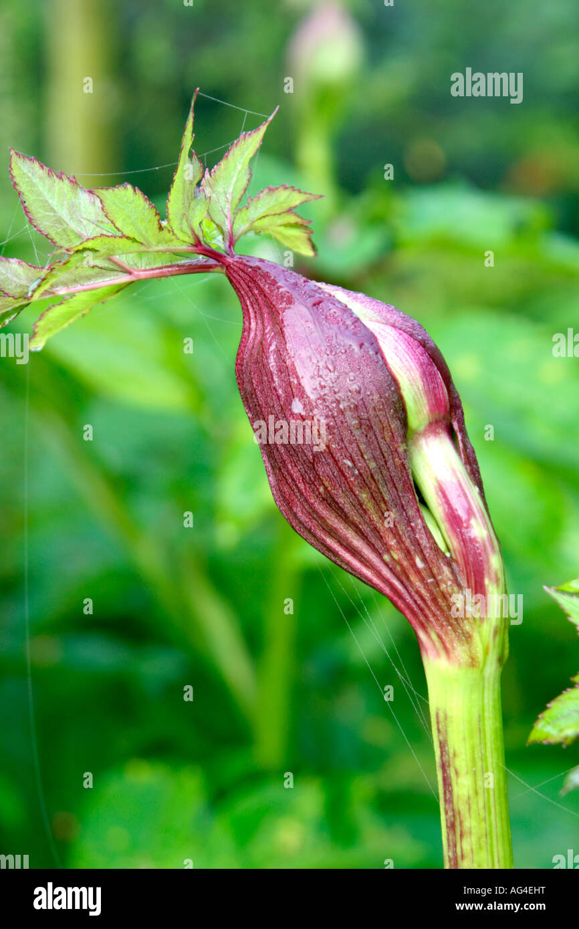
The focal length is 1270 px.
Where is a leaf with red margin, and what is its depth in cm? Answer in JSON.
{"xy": [186, 188], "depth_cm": 24.8}
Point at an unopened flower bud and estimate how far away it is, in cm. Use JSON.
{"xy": [369, 449], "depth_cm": 24.4}
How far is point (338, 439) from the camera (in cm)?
24.4
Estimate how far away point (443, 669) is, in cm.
24.7
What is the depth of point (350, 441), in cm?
24.4
